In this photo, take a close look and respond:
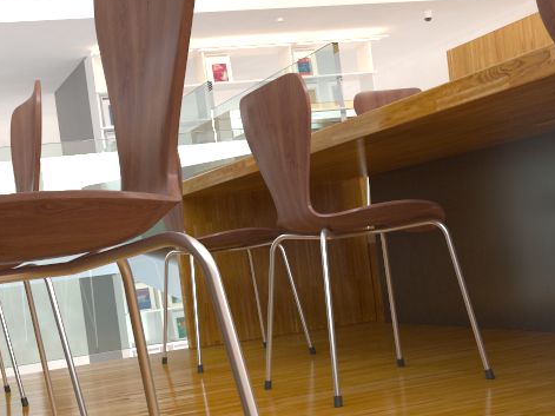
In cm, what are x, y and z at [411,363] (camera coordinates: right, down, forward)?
(34, 40, 267)

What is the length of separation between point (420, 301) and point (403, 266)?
15 cm

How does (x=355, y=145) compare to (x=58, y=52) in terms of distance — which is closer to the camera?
(x=355, y=145)

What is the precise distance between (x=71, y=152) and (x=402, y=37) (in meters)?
7.96

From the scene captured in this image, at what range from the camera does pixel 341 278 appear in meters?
4.05

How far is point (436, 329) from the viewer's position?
3.47 m

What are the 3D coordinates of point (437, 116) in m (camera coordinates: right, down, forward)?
(0.32, -0.18, 2.12)

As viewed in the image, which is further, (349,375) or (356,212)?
(349,375)

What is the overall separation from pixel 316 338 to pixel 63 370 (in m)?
0.89

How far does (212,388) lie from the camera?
264 centimetres

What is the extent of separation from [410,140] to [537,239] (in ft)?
2.03

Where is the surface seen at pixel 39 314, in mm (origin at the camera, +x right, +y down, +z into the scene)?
(-840, 373, 3634)

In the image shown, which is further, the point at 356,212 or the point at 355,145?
the point at 355,145

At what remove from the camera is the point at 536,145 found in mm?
2985

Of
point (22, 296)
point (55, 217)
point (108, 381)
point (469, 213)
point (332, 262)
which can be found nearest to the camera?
point (55, 217)

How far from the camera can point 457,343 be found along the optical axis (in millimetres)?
2989

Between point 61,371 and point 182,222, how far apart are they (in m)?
0.79

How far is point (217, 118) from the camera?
5.64 meters

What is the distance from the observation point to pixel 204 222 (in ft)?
12.7

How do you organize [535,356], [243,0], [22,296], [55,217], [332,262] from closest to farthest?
[55,217] → [535,356] → [22,296] → [332,262] → [243,0]

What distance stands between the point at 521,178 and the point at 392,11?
23.1 ft

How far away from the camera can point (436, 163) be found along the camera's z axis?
11.5 feet

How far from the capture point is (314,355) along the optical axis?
3123 mm
